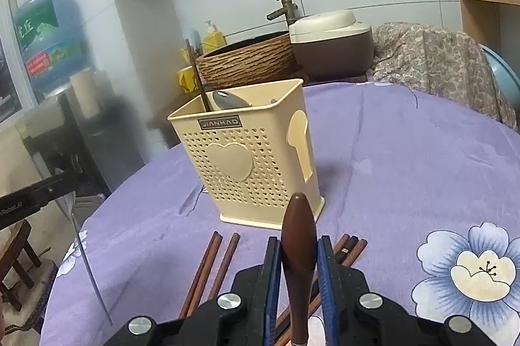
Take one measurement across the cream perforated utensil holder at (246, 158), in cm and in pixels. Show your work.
Actual span ≈ 16.7 cm
Edges: (233, 88), (258, 226)
Span in the image = √((258 - 233)² + (226 - 88)²) = 140 px
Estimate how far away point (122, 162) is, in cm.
103.3
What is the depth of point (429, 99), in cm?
52.0
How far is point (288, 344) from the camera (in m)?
0.214
